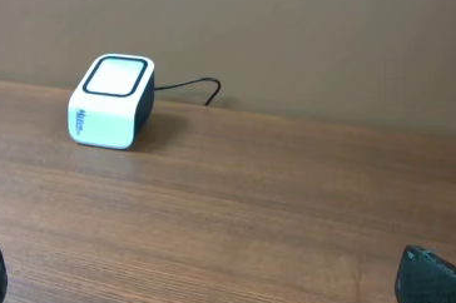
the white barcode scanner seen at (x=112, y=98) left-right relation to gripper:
left
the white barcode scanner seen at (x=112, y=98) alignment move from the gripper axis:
0.116 m to the left, then 0.122 m down
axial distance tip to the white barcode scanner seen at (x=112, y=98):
0.403 m
